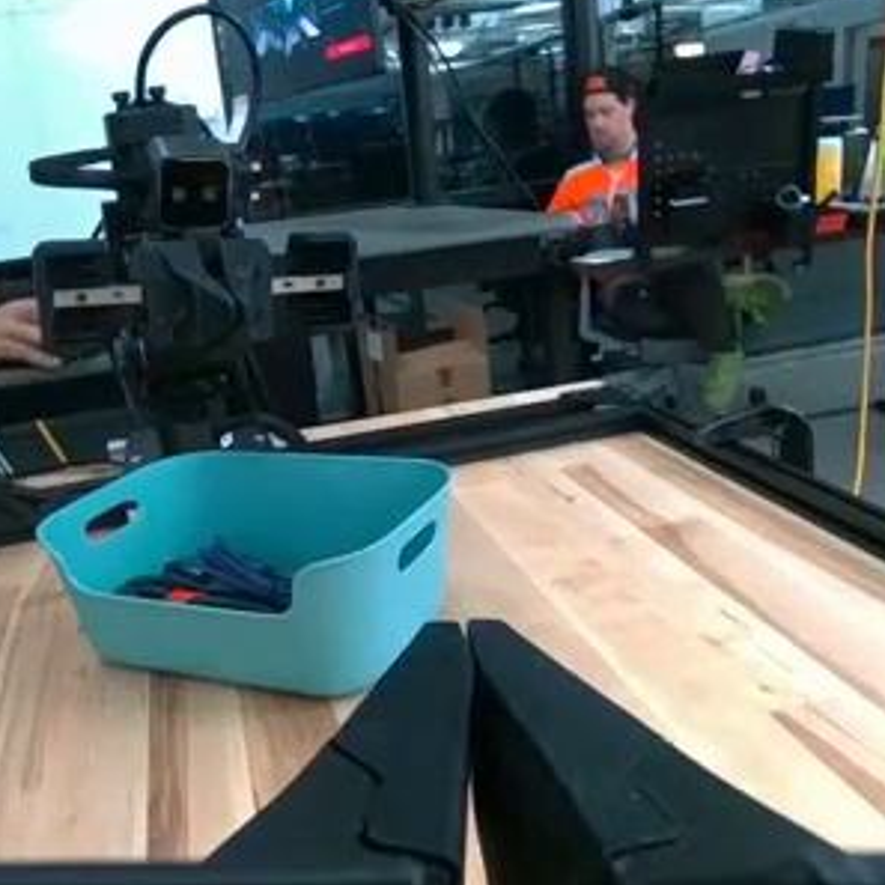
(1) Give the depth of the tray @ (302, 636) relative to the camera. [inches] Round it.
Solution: 18 in
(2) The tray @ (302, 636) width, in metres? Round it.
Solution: 0.21 m
